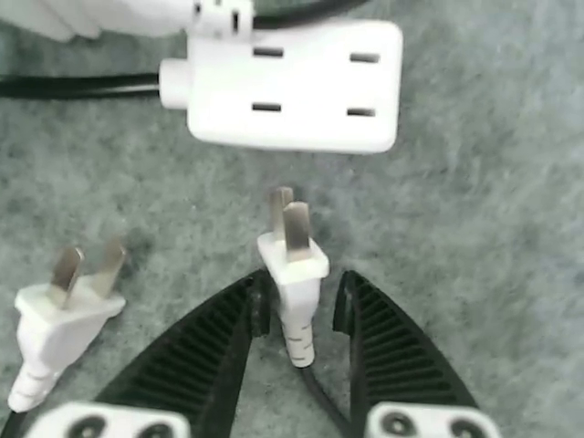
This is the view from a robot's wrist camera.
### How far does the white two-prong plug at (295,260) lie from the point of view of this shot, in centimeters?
Roughly 10.3 centimeters.

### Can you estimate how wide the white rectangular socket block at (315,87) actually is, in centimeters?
Looks like 2.6 centimeters.

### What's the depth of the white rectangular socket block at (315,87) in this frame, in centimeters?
Around 9.5 centimeters.

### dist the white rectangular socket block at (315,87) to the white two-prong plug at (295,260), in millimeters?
I get 42 millimeters.

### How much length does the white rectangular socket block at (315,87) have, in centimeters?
Around 5.7 centimeters, longest side.

